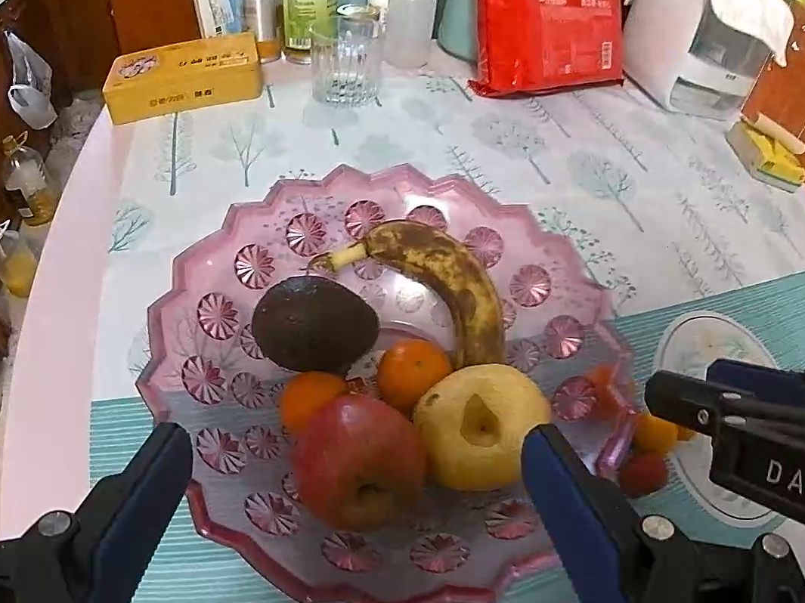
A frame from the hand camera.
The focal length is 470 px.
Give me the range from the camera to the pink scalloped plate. Approximately 25.3 centimeters.
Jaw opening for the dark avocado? Approximately 7.1 centimeters.
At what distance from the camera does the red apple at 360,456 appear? Approximately 19.6 centimeters.
